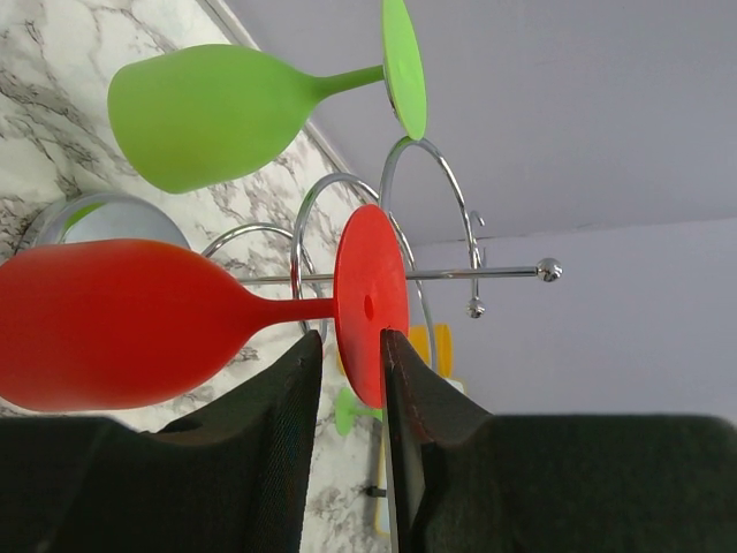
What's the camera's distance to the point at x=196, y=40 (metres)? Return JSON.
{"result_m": 0.437}

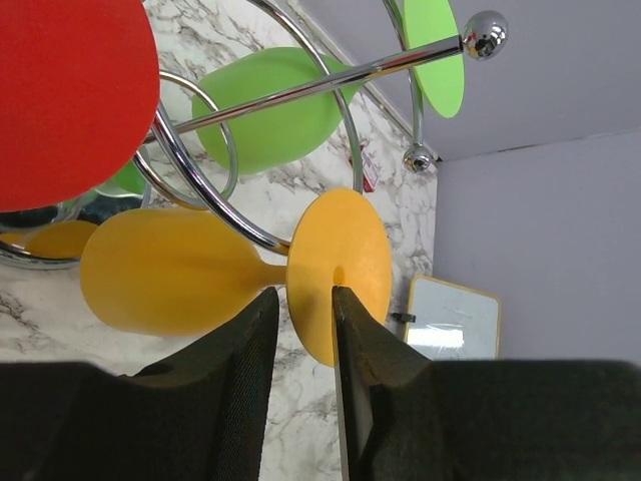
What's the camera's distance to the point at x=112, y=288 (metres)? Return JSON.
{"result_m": 0.205}

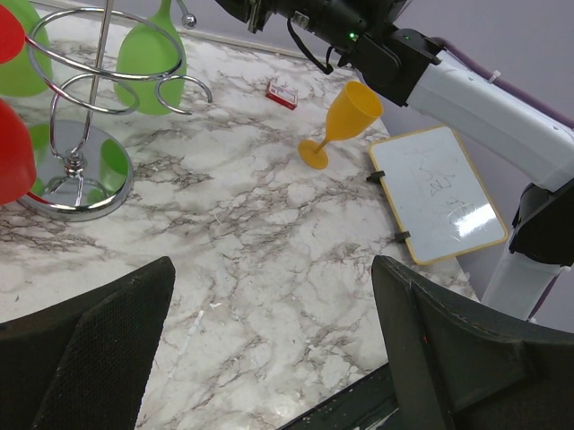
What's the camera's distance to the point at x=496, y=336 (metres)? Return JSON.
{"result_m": 0.064}

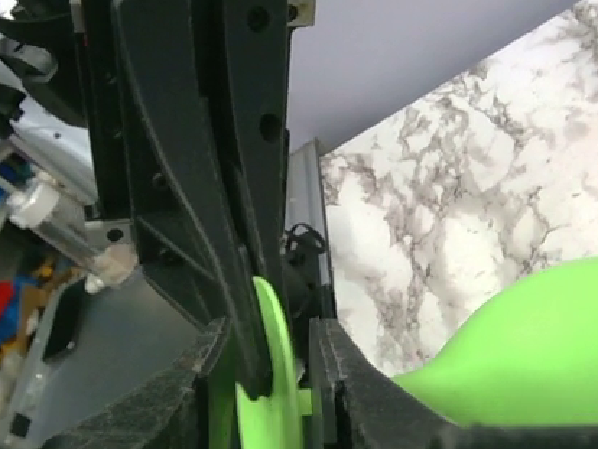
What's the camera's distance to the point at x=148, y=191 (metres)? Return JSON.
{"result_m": 0.194}

